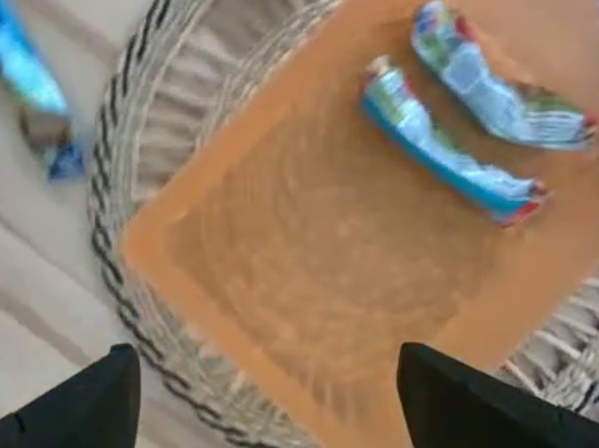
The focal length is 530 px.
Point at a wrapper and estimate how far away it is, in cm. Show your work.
Position in the image: (509, 196)
Opposite edges: (367, 82), (530, 212)
Size in the image = sqrt((530 - 367)^2 + (212 - 82)^2) = 208 px
Actual size: about 11.9 cm
Depth = focal length * actual size / size in the image = 530 * 11.9 / 208 = 30.3 cm
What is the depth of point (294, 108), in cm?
32.3
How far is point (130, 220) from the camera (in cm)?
32.4
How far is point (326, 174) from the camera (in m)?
0.325
